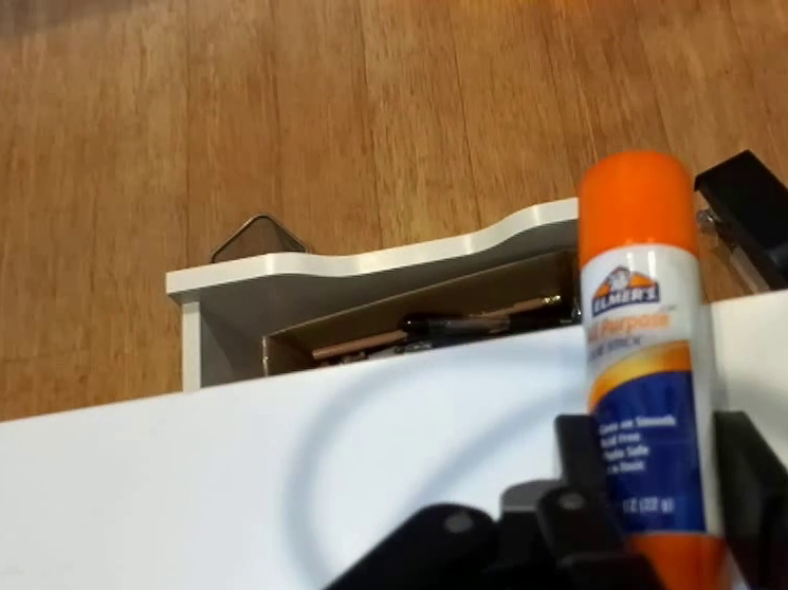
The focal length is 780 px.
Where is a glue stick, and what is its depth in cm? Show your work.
Position in the image: (647, 329)
Endpoints: (588, 397), (709, 386)
Size in pixels = sqrt((709 - 588)**2 + (397 - 386)**2) = 121 px
Real size ~ 2.5 cm
Distance from the camera = focal length * real size / size in pixels = 780 * 2.5 / 121 = 16.1 cm
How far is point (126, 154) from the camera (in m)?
1.167
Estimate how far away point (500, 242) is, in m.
0.524
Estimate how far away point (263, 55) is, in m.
1.203
